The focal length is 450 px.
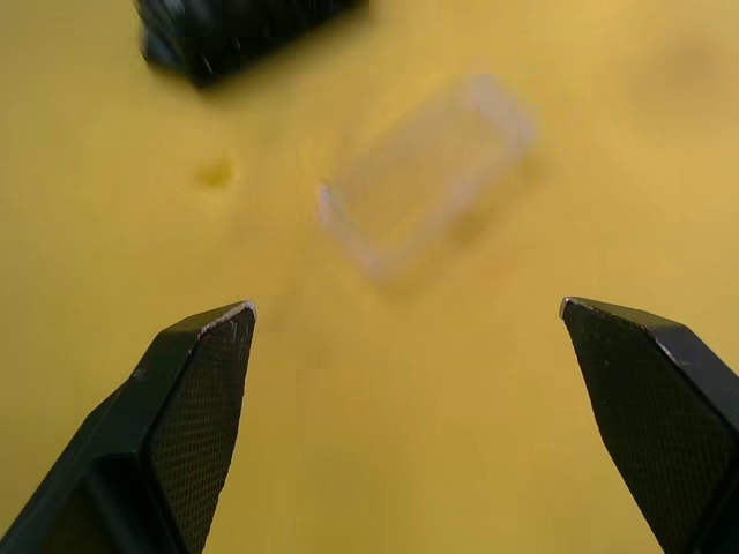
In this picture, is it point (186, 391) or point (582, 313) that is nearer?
point (186, 391)

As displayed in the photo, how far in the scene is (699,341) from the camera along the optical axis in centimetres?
7.2

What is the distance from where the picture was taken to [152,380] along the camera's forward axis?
0.214 ft

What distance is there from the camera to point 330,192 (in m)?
0.184

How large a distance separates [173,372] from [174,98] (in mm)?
163

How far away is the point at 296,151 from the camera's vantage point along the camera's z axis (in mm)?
189

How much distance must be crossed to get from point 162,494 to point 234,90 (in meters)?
0.176

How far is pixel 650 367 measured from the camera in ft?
0.237

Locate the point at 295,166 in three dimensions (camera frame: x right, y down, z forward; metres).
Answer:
(-0.031, -0.044, 0.187)

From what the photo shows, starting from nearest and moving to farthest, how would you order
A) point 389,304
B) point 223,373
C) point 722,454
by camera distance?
point 722,454
point 223,373
point 389,304

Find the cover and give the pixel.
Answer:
(426,173)

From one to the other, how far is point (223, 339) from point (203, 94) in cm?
14.7

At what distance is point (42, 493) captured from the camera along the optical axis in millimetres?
53

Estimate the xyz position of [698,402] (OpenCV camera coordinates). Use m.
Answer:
(0.046, 0.018, 0.062)

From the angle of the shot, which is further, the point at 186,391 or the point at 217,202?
the point at 217,202

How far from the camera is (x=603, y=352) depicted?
88 millimetres

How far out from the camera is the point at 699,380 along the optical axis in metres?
0.064
